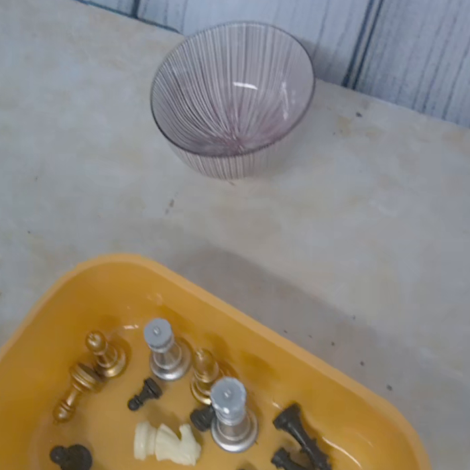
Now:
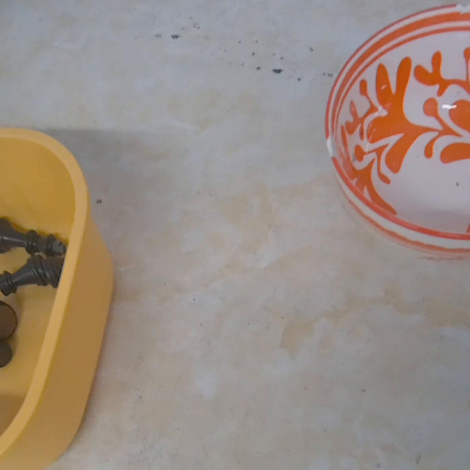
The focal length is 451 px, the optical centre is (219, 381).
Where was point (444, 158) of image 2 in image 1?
out of view
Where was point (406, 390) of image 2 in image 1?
out of view
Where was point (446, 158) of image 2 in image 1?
out of view
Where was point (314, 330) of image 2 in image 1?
out of view
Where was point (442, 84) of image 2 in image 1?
out of view
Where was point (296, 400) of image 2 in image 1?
out of view
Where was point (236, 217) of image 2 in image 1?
out of view
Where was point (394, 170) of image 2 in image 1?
out of view
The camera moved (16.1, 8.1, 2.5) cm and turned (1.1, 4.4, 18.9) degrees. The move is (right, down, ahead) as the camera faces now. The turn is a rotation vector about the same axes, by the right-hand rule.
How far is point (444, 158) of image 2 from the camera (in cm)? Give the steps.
Match in image 1: out of view, so can't triangulate
Depth by eye ≈ 23.4 cm
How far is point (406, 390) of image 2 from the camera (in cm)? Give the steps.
Match in image 1: out of view, so can't triangulate
Depth by eye ≈ 22.0 cm
